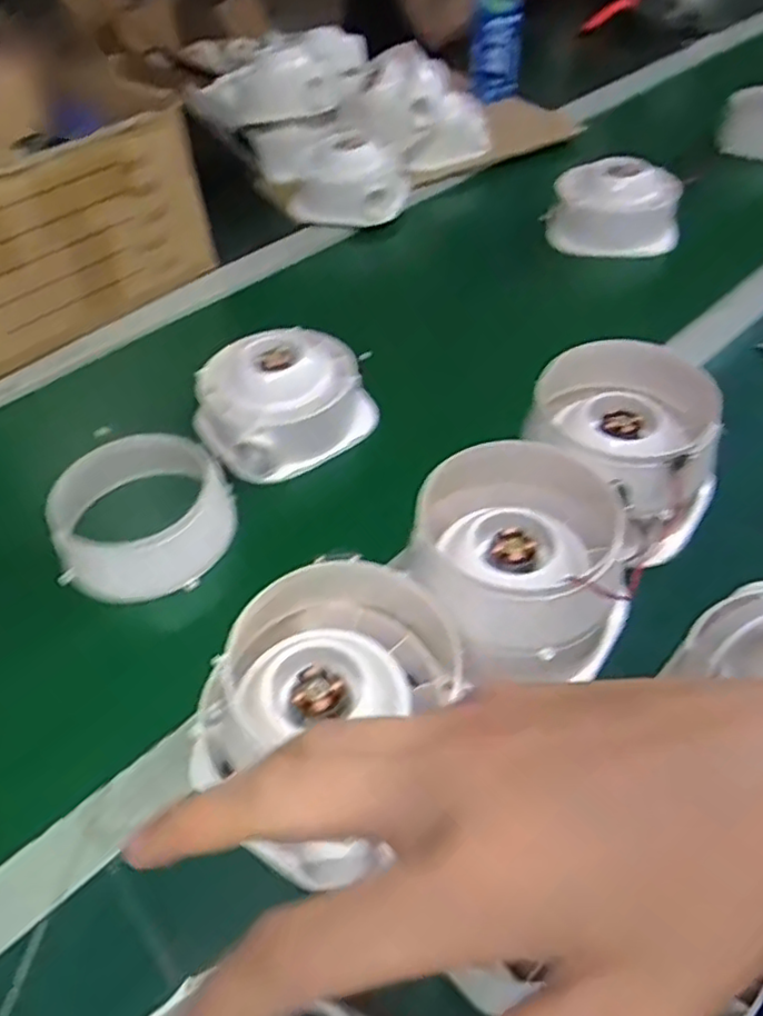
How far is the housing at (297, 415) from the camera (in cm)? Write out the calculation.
Edges: (200, 439), (358, 360)
Real span ≈ 15.1 cm
Span in pixels = √((358 − 200)² + (439 − 360)²) = 177 px
Focal length ≈ 720 px
Depth = focal length × real span ÷ span in pixels = 720 × 15.1 ÷ 177 = 61.4 cm
